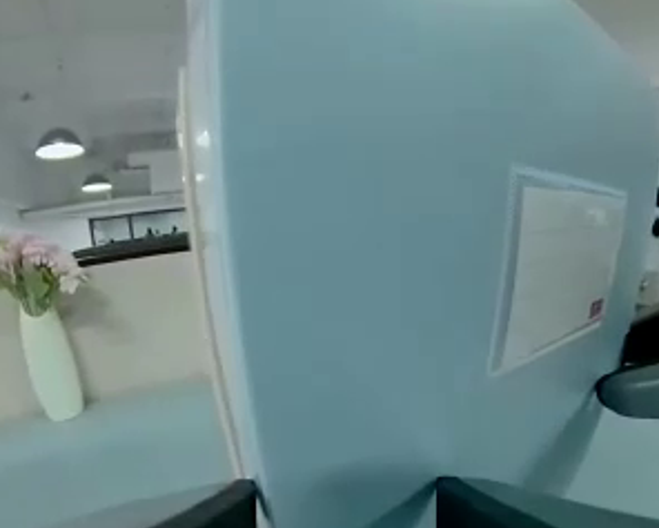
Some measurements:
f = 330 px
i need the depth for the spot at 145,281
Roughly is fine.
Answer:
around 55 cm
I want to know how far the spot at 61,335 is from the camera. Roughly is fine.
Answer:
around 45 cm
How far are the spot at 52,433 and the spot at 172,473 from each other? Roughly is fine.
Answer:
around 25 cm
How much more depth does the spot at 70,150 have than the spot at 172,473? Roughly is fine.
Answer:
around 277 cm
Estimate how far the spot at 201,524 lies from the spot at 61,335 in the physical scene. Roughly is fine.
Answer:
around 57 cm
